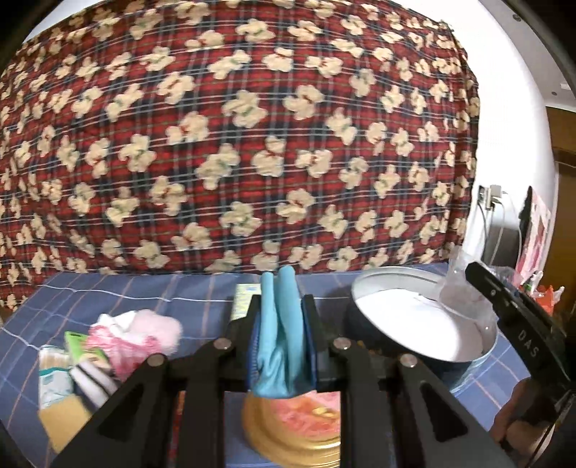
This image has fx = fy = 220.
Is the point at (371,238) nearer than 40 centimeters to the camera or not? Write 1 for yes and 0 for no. 0
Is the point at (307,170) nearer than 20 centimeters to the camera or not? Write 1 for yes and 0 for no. 0
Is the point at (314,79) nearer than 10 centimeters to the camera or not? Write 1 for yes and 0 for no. 0
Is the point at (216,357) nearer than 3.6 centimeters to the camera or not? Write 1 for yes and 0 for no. 0
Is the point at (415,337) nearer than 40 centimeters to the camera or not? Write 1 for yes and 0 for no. 1
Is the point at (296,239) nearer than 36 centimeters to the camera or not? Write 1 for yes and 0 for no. 0
